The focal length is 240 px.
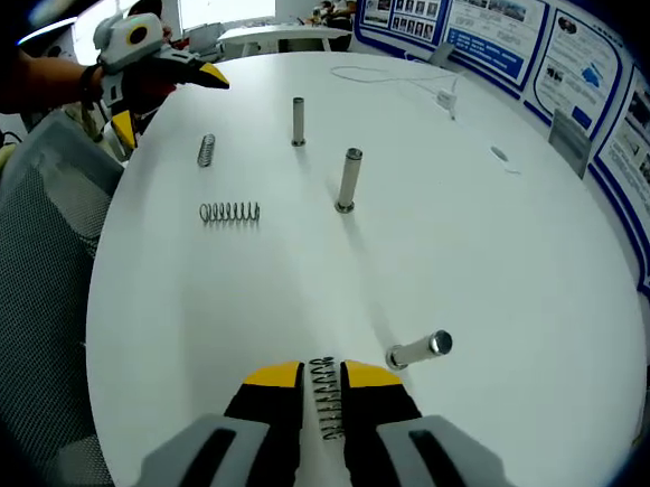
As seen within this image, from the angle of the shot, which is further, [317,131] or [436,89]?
[436,89]

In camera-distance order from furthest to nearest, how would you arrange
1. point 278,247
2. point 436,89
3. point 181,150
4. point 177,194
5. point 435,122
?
point 436,89
point 435,122
point 181,150
point 177,194
point 278,247

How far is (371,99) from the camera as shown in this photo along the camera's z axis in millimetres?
362

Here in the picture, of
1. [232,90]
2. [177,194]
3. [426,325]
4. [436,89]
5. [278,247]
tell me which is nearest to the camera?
[426,325]

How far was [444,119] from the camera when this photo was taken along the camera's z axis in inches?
14.00

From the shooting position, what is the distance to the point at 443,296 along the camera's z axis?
0.533ft

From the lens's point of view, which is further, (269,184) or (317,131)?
(317,131)

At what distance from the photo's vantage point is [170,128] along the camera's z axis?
284mm

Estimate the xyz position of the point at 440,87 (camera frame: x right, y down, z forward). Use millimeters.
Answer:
(329, -448, 506)

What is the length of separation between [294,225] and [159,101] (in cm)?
124.4

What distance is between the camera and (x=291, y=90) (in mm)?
363

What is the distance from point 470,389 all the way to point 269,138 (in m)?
0.320

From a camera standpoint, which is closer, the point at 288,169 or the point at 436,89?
the point at 288,169

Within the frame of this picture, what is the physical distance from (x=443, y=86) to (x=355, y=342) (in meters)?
0.739

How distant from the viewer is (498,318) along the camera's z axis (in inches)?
6.00

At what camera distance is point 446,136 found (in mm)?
314

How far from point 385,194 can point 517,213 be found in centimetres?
19.4

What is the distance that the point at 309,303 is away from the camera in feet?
0.503

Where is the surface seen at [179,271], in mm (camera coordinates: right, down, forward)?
(-113, 21, 157)

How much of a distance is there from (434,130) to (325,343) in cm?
34.9

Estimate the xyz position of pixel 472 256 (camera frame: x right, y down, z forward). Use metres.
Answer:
(0.135, 0.011, 0.185)

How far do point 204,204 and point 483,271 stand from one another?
26.3cm

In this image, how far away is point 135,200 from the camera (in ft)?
0.642
